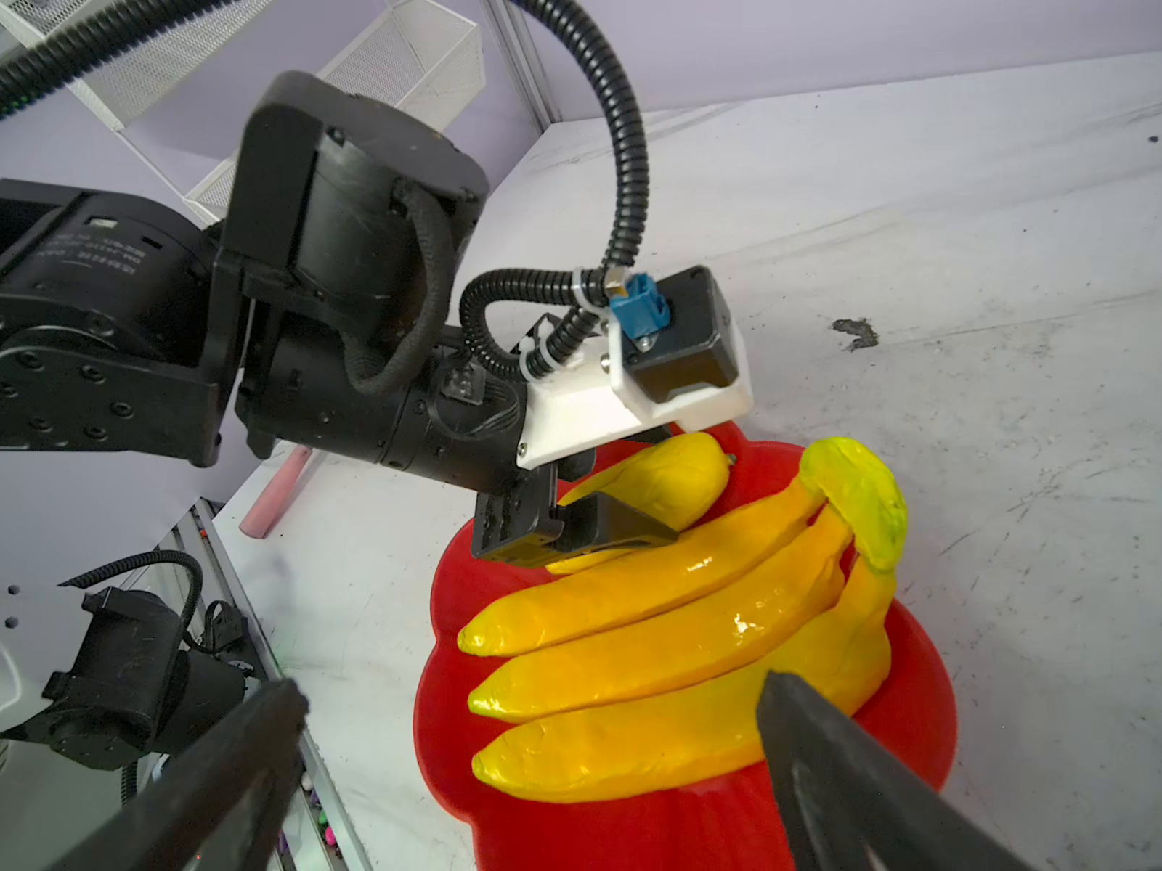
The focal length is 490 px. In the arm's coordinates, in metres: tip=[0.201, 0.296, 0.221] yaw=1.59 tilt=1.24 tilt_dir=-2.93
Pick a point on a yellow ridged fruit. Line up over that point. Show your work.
Yellow ridged fruit: at (659, 480)
Where the gripper would land: (723, 804)
Gap right in the picture ≈ 0.013 m (measured in the arm's xy plane; from this camera angle, the point appears left of the landing spot)
Gap up in the picture ≈ 0.131 m
Picture right, in the arm's axes = (cos(yaw), sin(yaw)) = (cos(1.59), sin(1.59)) = (-0.019, 1.000)
Picture up, in the arm's axes = (-sin(yaw), cos(yaw)) = (-1.000, -0.019)
Move = gap right × picture right + gap up × picture up = 0.013 × (-0.019, 1.000) + 0.131 × (-1.000, -0.019) = (-0.131, 0.011) m
Target = tip + move = (0.201, 0.296) + (-0.131, 0.011) = (0.070, 0.307) m
Distance to move = √((-0.131)² + 0.011²) = 0.131 m
Lined up already (within 0.02 m)? 0.131 ≥ 0.02, so no
